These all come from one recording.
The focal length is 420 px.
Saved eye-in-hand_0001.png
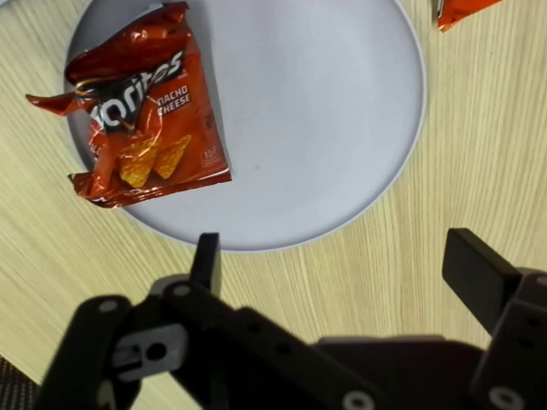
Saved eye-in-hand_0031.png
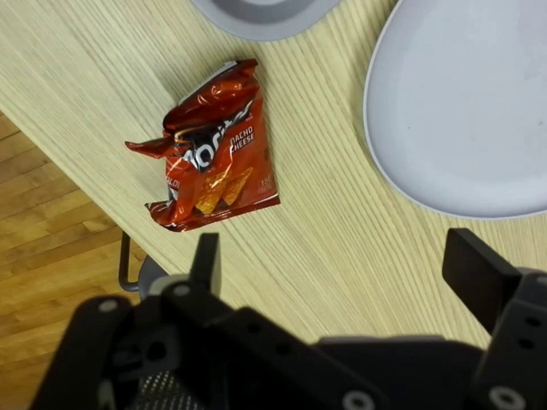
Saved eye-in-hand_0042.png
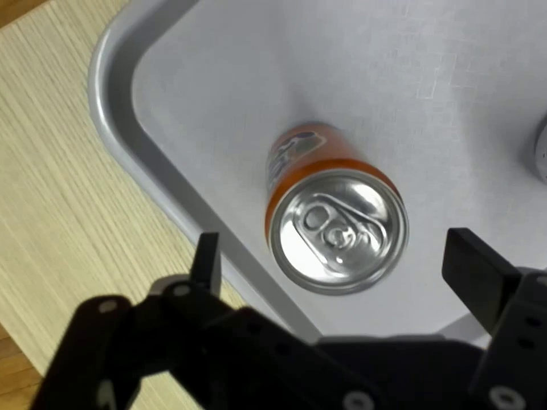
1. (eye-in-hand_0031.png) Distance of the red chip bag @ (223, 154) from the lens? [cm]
About 31.2 centimeters from the camera.
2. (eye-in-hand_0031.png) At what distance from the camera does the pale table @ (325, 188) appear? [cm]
39.4 centimeters, roughly.
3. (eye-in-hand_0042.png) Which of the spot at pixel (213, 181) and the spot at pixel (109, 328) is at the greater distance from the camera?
The farther one is the spot at pixel (213, 181).
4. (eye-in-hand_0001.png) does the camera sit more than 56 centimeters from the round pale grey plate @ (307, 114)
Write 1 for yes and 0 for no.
0
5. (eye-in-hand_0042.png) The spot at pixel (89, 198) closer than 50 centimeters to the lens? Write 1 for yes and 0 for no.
1
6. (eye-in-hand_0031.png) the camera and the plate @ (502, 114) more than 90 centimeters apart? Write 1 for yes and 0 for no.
0
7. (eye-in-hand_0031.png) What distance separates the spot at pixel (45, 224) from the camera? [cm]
Somewhere near 138.3 centimeters.
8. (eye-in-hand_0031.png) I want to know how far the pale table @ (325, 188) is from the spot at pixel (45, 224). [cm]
My estimate is 129.0 centimeters.
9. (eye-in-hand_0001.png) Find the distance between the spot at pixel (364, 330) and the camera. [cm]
About 53.3 centimeters.
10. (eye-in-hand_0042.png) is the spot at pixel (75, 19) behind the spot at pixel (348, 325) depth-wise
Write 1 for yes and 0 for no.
0
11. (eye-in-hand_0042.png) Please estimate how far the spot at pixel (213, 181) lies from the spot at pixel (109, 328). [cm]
17.2 centimeters
